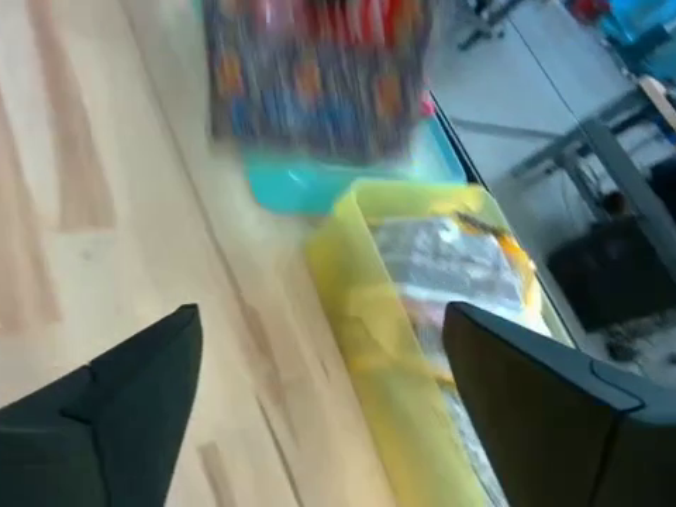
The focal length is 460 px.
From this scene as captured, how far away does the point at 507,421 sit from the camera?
92 millimetres

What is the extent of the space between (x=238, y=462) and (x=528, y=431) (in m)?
0.189

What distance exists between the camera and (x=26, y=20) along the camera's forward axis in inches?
10.67

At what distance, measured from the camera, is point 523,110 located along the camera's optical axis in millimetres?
3167

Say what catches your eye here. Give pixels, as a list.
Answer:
- blurred container [316,76]

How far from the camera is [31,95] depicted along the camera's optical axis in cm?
25.1

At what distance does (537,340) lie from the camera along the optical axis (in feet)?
0.298

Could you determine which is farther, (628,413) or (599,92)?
(599,92)

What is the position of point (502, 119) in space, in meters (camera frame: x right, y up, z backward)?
(0.984, 0.815, -2.871)

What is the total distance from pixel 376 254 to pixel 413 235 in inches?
1.26

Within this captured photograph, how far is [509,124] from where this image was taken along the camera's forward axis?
2.885 metres

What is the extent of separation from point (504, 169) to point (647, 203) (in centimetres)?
73.9

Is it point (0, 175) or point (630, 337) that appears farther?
point (630, 337)

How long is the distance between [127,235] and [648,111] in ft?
10.018

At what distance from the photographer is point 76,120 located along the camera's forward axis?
26.3 centimetres

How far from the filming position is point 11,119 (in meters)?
0.237

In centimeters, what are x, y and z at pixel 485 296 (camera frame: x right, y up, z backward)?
(8.4, -2.5, -27.4)

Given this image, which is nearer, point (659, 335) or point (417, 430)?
point (417, 430)
